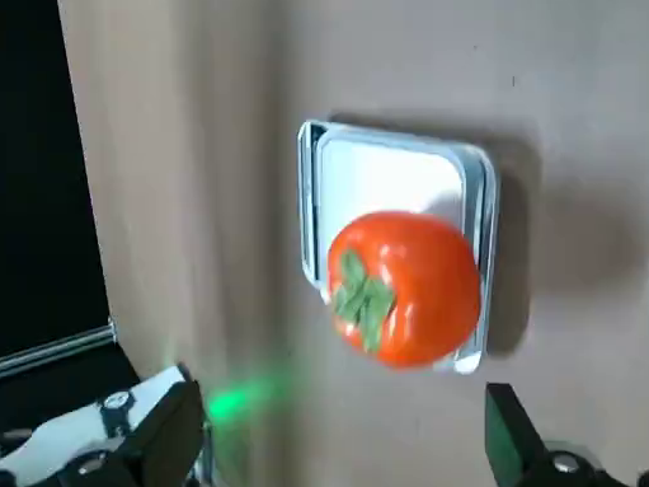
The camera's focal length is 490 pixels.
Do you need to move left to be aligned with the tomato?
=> no
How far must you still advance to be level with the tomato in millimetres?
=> 76
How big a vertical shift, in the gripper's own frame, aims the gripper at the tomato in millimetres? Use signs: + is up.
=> 22
